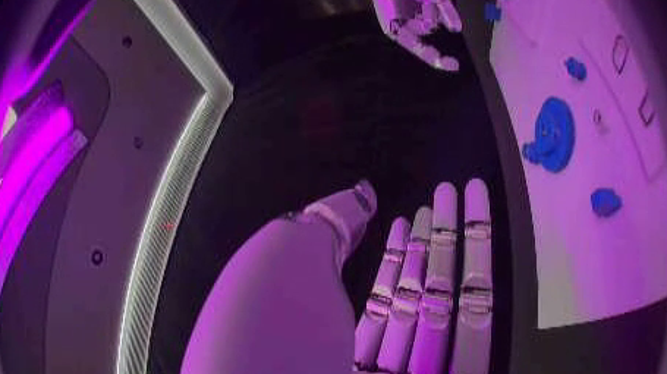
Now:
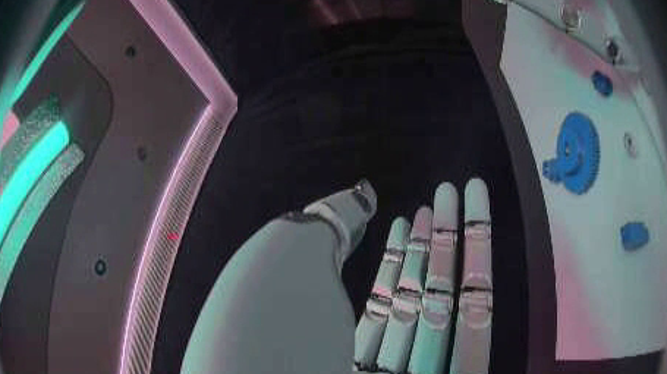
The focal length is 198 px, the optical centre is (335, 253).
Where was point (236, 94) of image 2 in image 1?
[232, 83]
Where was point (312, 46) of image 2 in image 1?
[310, 36]
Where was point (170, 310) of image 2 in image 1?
[167, 298]
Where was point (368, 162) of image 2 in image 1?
[363, 151]
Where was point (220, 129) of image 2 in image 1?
[216, 118]
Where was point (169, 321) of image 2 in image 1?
[165, 310]
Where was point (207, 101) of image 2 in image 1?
[203, 90]
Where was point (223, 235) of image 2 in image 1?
[220, 223]
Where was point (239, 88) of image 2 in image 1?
[235, 77]
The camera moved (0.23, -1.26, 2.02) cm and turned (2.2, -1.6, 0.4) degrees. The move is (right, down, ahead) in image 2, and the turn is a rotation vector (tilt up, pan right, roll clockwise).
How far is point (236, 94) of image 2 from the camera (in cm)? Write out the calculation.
Match in image 1: (232, 83)
Lens distortion: too large to triangulate
Estimated depth ≈ 142.6 cm
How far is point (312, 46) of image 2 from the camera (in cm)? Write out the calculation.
Match in image 1: (310, 36)
Lens distortion: too large to triangulate
Estimated depth ≈ 99.8 cm
